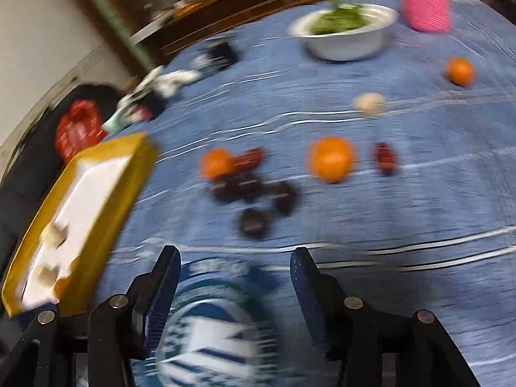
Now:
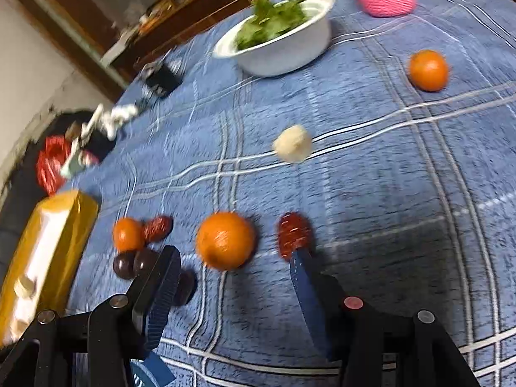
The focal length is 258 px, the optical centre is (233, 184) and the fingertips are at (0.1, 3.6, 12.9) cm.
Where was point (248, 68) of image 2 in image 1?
[320, 51]
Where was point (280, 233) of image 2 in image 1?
[377, 154]
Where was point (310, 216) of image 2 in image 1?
[391, 149]
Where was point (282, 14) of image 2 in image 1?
[349, 15]
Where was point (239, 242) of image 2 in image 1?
[342, 161]
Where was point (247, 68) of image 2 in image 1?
[318, 51]
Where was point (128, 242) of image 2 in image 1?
[220, 169]
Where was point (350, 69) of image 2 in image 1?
[402, 64]
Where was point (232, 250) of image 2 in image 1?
[338, 166]
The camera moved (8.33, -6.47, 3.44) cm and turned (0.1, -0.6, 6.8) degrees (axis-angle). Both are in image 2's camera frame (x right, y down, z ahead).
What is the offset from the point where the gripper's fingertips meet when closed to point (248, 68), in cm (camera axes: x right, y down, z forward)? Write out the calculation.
Match in image 1: (320, 51)
Lens distortion: too large to triangulate
Depth ≈ 26.7 cm
Right of the camera ≈ 1.7 cm
Down from the camera ≈ -13.0 cm
From the fingertips = (right, down, depth) − fingertips = (1.7, -13.0, 26.7) − (0.1, 3.6, 12.9) = (1.6, -16.6, 13.8) cm
If I closed now, would that point be between the fingertips? no
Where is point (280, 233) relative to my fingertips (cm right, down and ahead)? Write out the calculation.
Match in image 1: (377, 154)
Lens distortion: too large to triangulate
Depth ≈ 14.2 cm
Right of the camera = (x − centre x) × depth ÷ focal length = (280 − 233) × 14.2 ÷ 258 = 2.6 cm
Down from the camera = (y − centre y) × depth ÷ focal length = (233 − 184) × 14.2 ÷ 258 = 2.7 cm
From the fingertips = (right, down, depth) − fingertips = (2.6, 2.7, 14.2) − (0.1, 3.6, 12.9) = (2.5, -0.9, 1.3) cm
If I closed now, would that point be between the fingertips? maybe
